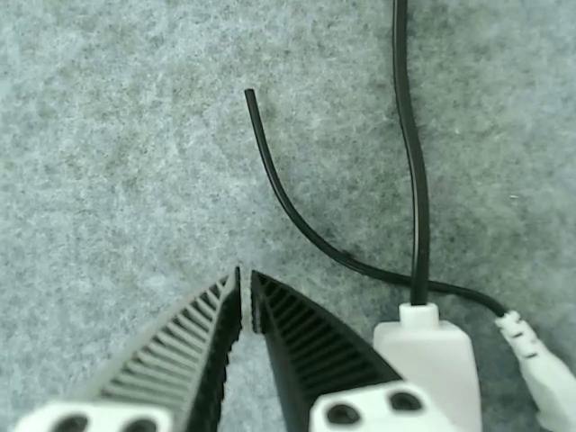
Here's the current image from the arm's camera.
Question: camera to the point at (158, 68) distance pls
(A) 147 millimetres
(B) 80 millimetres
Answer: (A)

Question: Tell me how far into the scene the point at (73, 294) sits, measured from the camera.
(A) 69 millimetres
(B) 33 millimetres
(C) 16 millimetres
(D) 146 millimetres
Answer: (D)

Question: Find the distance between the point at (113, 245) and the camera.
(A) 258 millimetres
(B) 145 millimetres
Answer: (B)

